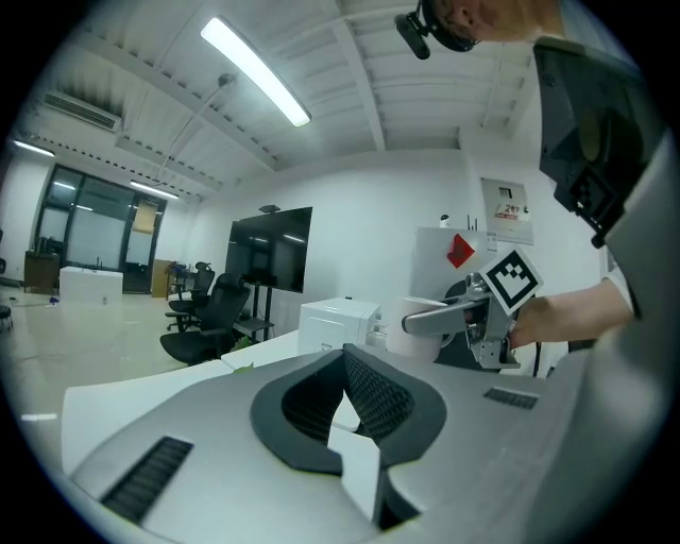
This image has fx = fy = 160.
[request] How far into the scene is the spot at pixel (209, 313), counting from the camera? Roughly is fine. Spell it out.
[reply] one hundred thirty-one centimetres
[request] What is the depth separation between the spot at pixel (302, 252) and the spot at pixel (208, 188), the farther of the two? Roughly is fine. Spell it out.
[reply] one hundred forty-eight centimetres
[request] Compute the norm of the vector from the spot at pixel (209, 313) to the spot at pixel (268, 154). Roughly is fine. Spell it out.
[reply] two hundred thirty-four centimetres
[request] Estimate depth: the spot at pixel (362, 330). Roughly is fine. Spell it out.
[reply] fifty-seven centimetres
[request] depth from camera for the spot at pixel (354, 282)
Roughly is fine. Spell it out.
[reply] one hundred sixty centimetres
